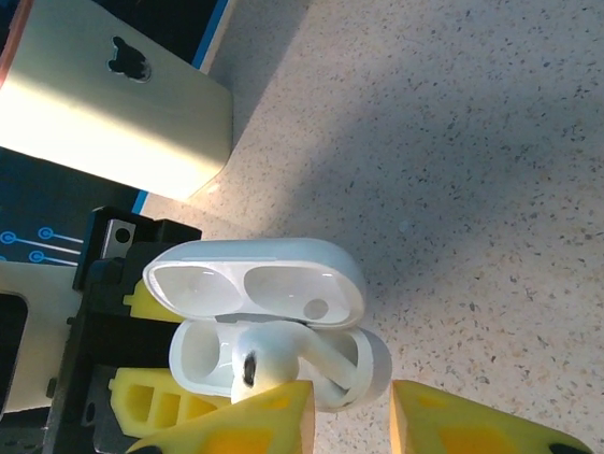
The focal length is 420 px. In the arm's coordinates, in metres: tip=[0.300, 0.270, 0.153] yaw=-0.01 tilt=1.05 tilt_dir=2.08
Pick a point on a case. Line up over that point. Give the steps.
Case: pixel (363, 372)
Where the gripper would land: (375, 402)
Error right in the picture ≈ -0.002 m
Error up in the picture ≈ 0.007 m
Picture right, in the arm's axes = (cos(yaw), sin(yaw)) = (cos(-0.01), sin(-0.01)) = (1.000, -0.010)
Picture up, in the arm's axes = (-sin(yaw), cos(yaw)) = (0.010, 1.000)
Move = error right × picture right + error up × picture up = -0.002 × (1.000, -0.010) + 0.007 × (0.010, 1.000) = (-0.002, 0.007) m
Target = tip + move = (0.300, 0.270) + (-0.002, 0.007) = (0.298, 0.277) m
Distance to move = √((-0.002)² + 0.007²) = 0.007 m
Lined up to begin with (within 0.02 m)? 0.007 < 0.02, so yes
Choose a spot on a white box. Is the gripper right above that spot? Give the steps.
White box: pixel (108, 101)
Where the gripper would land: (375, 402)
Error right in the picture ≈ -0.288 m
Error up in the picture ≈ 0.259 m
Picture right, in the arm's axes = (cos(yaw), sin(yaw)) = (cos(-0.01), sin(-0.01)) = (1.000, -0.010)
Picture up, in the arm's axes = (-sin(yaw), cos(yaw)) = (0.010, 1.000)
Move = error right × picture right + error up × picture up = -0.288 × (1.000, -0.010) + 0.259 × (0.010, 1.000) = (-0.285, 0.262) m
Target = tip + move = (0.300, 0.270) + (-0.285, 0.262) = (0.015, 0.532) m
Distance to move = √((-0.285)² + 0.262²) = 0.387 m
Lined up (within 0.02 m)? 0.387 ≥ 0.02, so no
